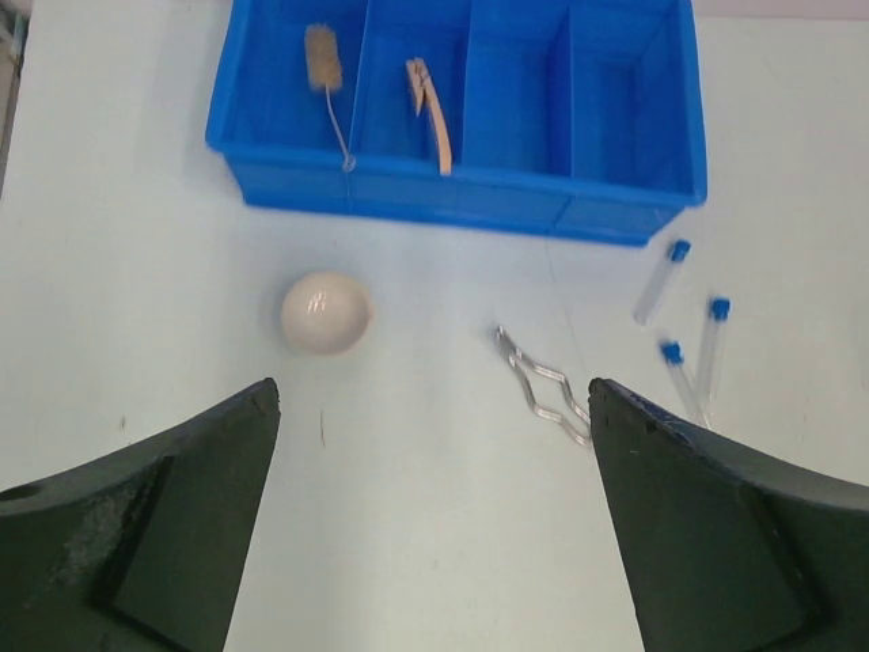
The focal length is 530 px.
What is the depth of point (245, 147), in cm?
34.8
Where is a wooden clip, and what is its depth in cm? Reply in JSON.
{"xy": [432, 112], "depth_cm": 38.6}
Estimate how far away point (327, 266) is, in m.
0.42
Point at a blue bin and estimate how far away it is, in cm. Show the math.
Pixel: (448, 207)
Edges: (208, 123), (702, 123)
Span in pixels = 702 - 208 = 494 px
Actual span ≈ 35.1 cm
Distance from the camera = focal length × actual span / span in pixels = 530 × 35.1 / 494 = 37.7 cm
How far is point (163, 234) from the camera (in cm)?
41.1
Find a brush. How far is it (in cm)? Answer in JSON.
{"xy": [323, 61], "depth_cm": 41.8}
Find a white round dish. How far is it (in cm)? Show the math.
Pixel: (326, 311)
Edges: (281, 313), (371, 313)
Span in pixels = 371 - 281 = 90 px
Actual span ≈ 6.5 cm
Distance from the camera = focal length × actual span / span in pixels = 530 × 6.5 / 90 = 38.3 cm
